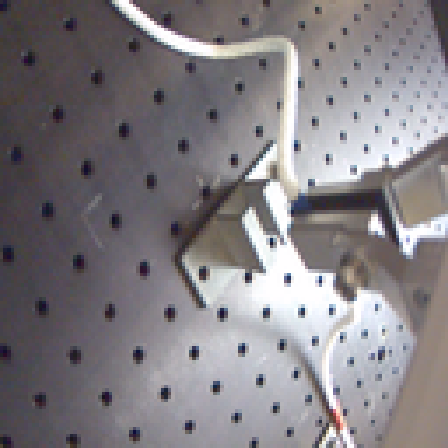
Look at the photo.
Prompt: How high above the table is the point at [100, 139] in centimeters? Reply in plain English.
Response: Its height is 0.0 centimetres.

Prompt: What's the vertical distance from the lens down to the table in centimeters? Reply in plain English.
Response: It's 17.6 centimetres up.

